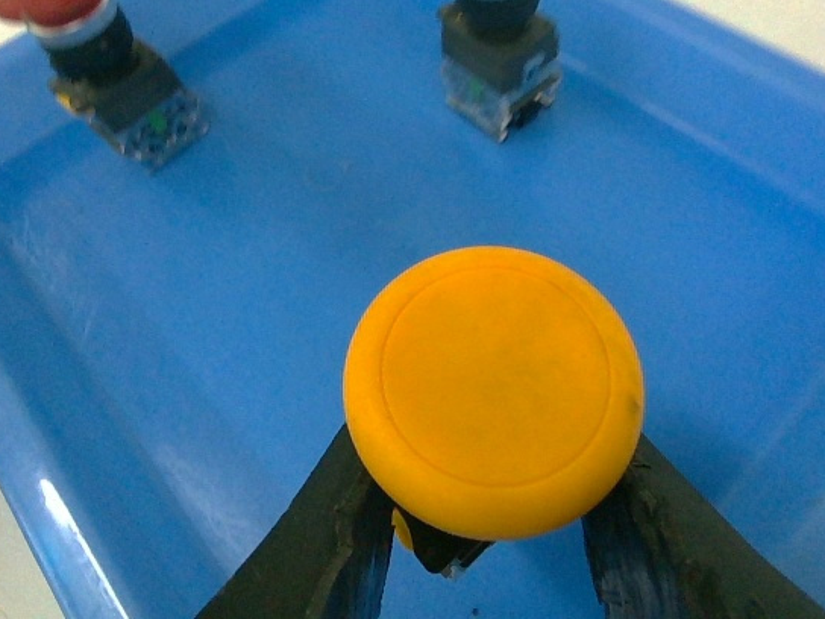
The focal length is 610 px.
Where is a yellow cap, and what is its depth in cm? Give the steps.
Pixel: (493, 380)
Opposite edges: (345, 392), (642, 392)
Apparent size = 642 − 345 = 297 px
Real size ≈ 3.8 cm
Depth = focal length × real size ÷ apparent size = 610 × 3.8 ÷ 297 = 7.8 cm
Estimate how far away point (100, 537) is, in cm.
14.4
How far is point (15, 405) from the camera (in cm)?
16.4
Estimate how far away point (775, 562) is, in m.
0.126
